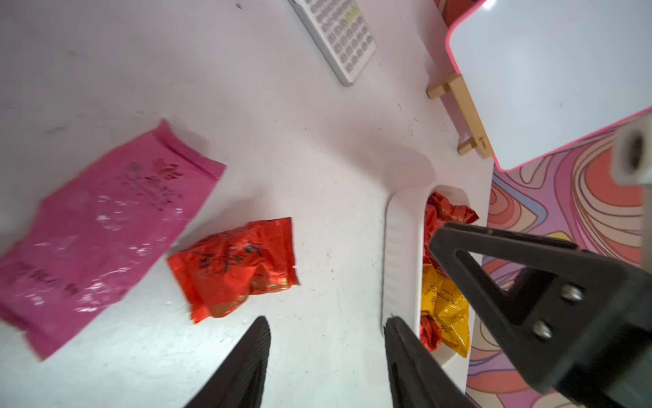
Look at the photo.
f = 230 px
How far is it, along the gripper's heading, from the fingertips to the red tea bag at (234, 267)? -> 2.6 inches
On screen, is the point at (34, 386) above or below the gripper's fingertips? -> below
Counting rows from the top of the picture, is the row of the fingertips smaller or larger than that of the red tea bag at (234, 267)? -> larger
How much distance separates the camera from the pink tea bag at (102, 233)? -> 5.0 inches
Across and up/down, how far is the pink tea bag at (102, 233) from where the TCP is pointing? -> left: 5.0 inches, up: 0.6 inches
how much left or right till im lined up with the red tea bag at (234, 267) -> left: 2.7 inches
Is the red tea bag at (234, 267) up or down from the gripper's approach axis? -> down
